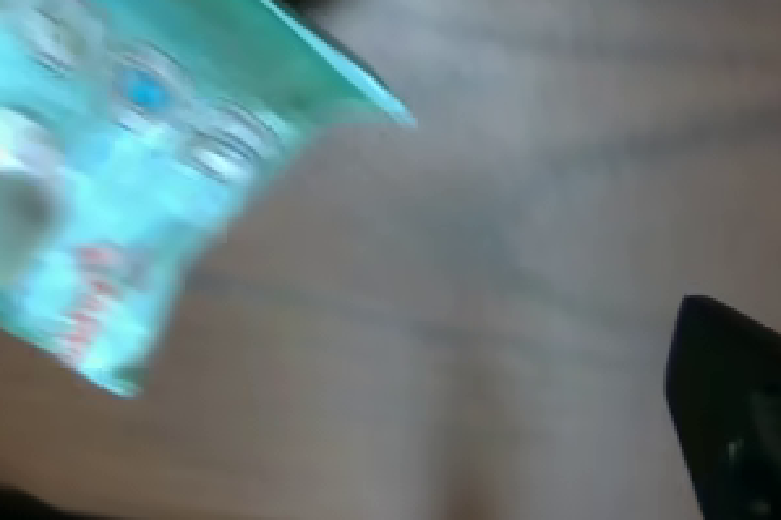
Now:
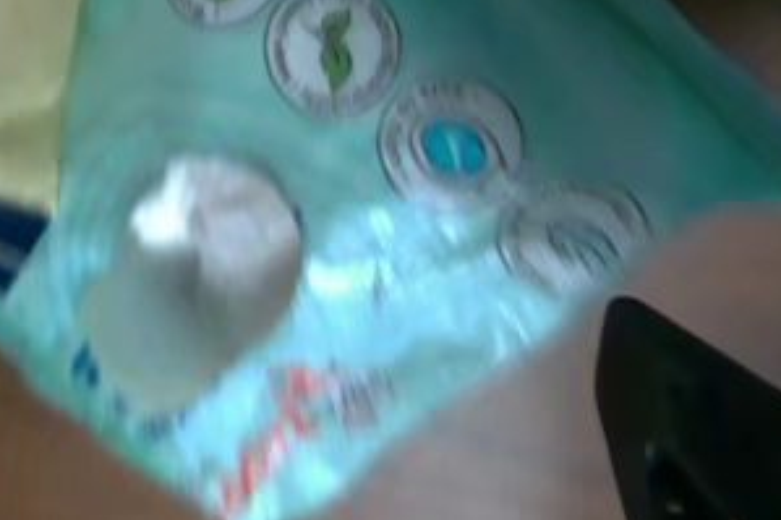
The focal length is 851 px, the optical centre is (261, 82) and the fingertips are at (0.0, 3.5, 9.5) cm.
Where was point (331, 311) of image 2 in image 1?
[96, 206]
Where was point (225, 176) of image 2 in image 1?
[15, 120]
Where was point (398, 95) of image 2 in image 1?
[105, 58]
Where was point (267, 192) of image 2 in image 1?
[39, 129]
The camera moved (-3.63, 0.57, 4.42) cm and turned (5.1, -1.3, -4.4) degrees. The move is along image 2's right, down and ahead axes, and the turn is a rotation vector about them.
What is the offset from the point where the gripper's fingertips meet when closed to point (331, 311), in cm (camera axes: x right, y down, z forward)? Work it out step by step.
In image 1: (96, 206)
Lens distortion: small
Without the rotation = (96, 206) rotated by (-5.1, 1.3, 4.4) degrees = (101, 271)
Shift in x = 101 - 331 = -230 px
Pixels from centre = 101 - 261 = -160 px
Depth = (focal length * move right - pixels from centre * move ahead) / shift = (851 * (-3.63) - (-160) * 4.42) / (-230) = (-3089.13 - (-707.2)) / (-230) = -2381.93 / (-230) = 10.4 cm
Right of the camera = (x - centre x) * depth / focal length = (331 - 261) * 10.4 / 851 = 0.9 cm
Down from the camera = (y - centre y) * depth / focal length = (311 - 82) * 10.4 / 851 = 2.8 cm
From the fingertips = (right, down, depth) - fingertips = (0.9, 2.8, 10.4) - (0.0, 3.5, 9.5) = (0.9, -0.7, 0.9) cm
If I closed now, would that point be between the fingertips? maybe
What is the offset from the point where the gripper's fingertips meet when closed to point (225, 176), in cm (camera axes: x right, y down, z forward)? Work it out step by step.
In image 1: (15, 120)
Lens distortion: small
Without the rotation = (15, 120) rotated by (-5.1, 1.3, 4.4) degrees = (29, 178)
Shift in x = 29 - 225 = -196 px
Pixels from centre = 29 - 261 = -232 px
Depth = (focal length * move right - pixels from centre * move ahead) / shift = (851 * (-3.63) - (-232) * 4.42) / (-196) = (-3089.13 - (-1025.44)) / (-196) = -2063.69 / (-196) = 10.5 cm
Right of the camera = (x - centre x) * depth / focal length = (225 - 261) * 10.5 / 851 = -0.4 cm
Down from the camera = (y - centre y) * depth / focal length = (176 - 82) * 10.5 / 851 = 1.2 cm
From the fingertips = (right, down, depth) - fingertips = (-0.4, 1.2, 10.5) - (0.0, 3.5, 9.5) = (-0.4, -2.3, 1.0) cm
If I closed now, would that point be between the fingertips? no
